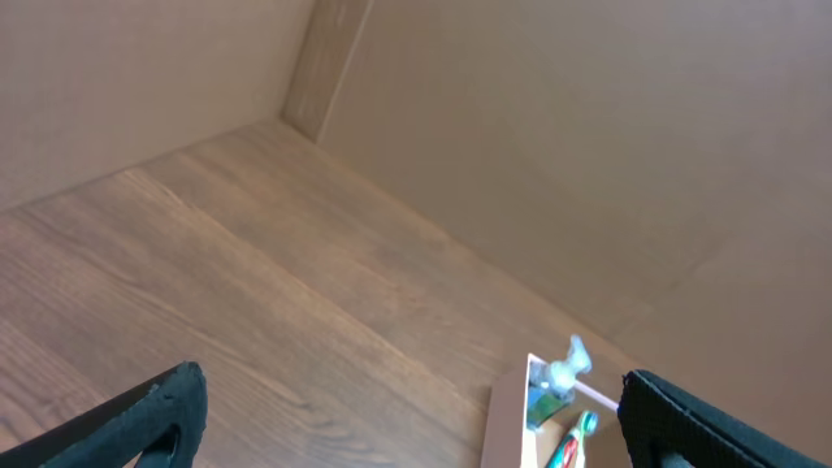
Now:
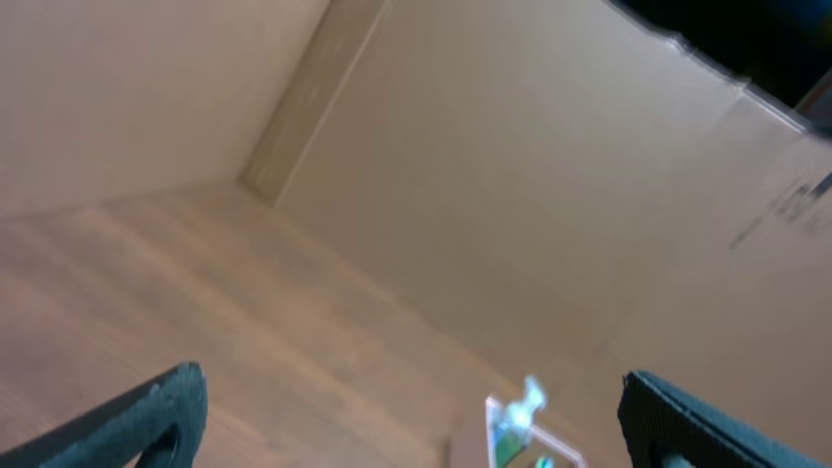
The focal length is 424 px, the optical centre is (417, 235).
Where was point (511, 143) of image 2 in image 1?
[573, 56]
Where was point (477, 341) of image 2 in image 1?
[533, 276]
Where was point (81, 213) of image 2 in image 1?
[121, 177]
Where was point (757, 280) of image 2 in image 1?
out of view
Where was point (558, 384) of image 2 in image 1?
[620, 322]
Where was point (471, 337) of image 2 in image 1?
[526, 272]
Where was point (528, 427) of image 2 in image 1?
[571, 386]
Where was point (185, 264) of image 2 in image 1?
[223, 220]
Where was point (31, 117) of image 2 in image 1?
[40, 95]
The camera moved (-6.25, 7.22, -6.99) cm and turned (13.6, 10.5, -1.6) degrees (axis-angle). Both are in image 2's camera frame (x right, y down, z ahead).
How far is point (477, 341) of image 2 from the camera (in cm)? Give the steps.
Same point in image 1: (533, 276)
Lens distortion: small
With the camera's turn undone = (533, 276) rotated by (-13.6, -10.5, 1.6) degrees = (454, 381)
Shift in y = 381 - 341 = 40 px
Pixels from centre = 381 - 235 = 146 px
Depth = (focal length * move down - pixels from centre * move ahead) / shift = (424 * 7.22 - 146 * (-6.99)) / 40 = (3061.28 - (-1020.54)) / 40 = 4081.82 / 40 = 102.0 cm
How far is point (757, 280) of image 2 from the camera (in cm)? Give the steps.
Same point in image 1: out of view, so can't triangulate
Estimated depth ≈ 86.0 cm
